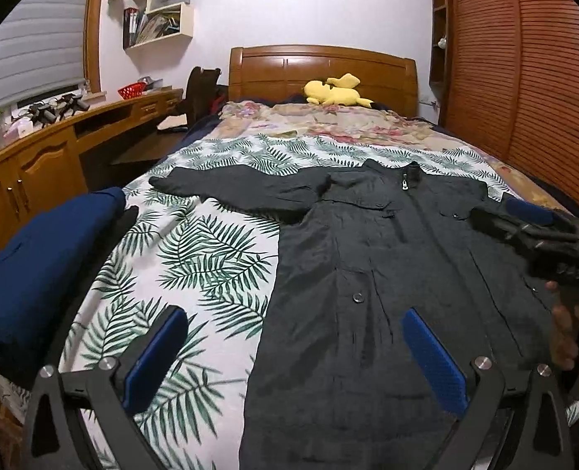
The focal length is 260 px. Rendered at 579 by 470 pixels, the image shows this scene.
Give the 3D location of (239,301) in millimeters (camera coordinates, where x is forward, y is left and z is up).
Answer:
(287, 58, -78)

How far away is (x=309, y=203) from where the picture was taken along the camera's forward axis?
45.2cm

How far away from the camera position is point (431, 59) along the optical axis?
4.904 ft

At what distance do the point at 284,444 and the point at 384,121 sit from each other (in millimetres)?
1619

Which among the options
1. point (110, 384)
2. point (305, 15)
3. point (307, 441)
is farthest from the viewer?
point (305, 15)

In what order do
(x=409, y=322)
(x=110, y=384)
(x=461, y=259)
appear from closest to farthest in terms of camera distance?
(x=110, y=384) → (x=409, y=322) → (x=461, y=259)

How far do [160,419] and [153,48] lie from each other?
7.932ft

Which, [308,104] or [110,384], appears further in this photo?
[308,104]

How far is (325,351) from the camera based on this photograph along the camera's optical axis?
8.28 inches

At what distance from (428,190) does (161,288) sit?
0.60 m

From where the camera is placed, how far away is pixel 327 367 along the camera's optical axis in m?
0.20

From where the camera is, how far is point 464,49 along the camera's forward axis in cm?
100.9

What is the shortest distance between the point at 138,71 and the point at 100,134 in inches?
46.25

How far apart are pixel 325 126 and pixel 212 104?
2.490 feet

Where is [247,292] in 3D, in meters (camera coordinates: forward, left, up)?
(0.305, 0.051, -0.070)

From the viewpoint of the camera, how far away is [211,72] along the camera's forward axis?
47.66 inches

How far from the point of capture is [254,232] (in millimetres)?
414

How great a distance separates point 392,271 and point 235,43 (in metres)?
2.05

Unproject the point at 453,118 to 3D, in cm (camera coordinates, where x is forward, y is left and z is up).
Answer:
(133.2, -109.9, 78.8)

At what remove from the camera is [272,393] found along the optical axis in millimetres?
169

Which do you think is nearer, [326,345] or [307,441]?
[307,441]

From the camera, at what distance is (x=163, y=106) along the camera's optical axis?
4.945ft

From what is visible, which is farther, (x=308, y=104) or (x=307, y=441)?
(x=308, y=104)
